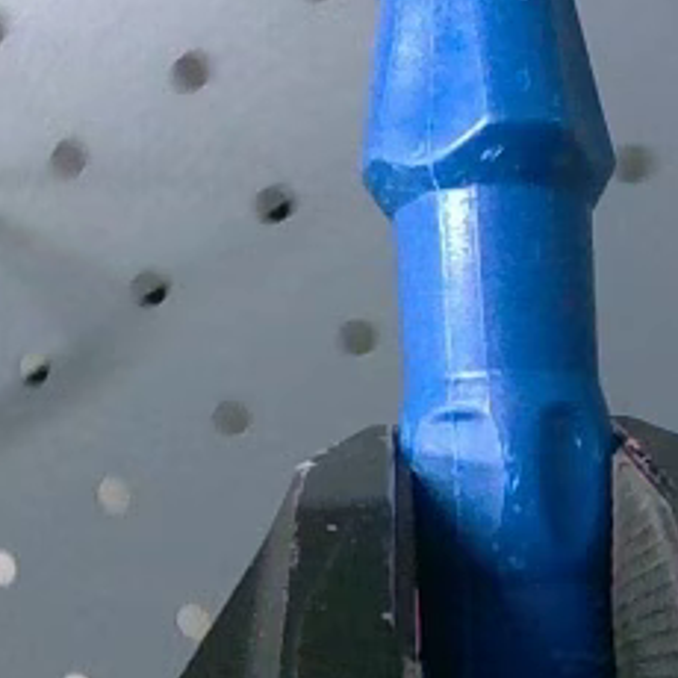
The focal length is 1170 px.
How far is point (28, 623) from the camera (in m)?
0.226
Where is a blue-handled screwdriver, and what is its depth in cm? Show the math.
Position in the image: (484, 358)
Endpoints: (401, 453), (610, 447)
Apparent span = √((610 - 401)² + (453 - 447)²) = 209 px
Actual span ≈ 1.7 cm
Depth = focal length × actual span / apparent span = 1170 × 1.7 / 209 = 9.5 cm
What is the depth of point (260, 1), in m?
0.210
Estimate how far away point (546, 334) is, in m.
0.094
